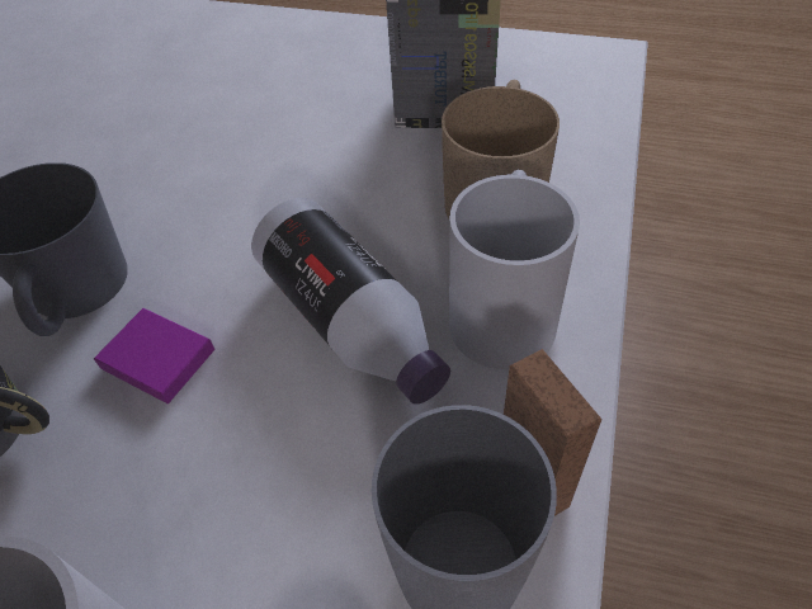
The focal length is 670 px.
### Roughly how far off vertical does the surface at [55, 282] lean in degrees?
6°

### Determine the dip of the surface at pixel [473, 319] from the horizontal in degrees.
90°

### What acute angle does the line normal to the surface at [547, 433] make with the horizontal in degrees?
0°

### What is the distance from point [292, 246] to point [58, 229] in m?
0.20 metres

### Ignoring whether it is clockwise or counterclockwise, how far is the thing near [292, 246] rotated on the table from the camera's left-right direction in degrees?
53°

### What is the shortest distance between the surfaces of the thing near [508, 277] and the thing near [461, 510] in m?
0.09 metres

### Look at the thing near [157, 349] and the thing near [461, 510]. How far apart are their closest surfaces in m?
0.17 metres

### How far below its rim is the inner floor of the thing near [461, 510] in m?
0.10 metres

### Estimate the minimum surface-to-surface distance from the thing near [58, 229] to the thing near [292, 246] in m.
0.10 metres

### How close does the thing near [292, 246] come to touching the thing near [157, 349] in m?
0.06 metres

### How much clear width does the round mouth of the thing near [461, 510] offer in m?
0.07 metres

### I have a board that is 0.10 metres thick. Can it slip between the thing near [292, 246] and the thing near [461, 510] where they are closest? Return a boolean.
False

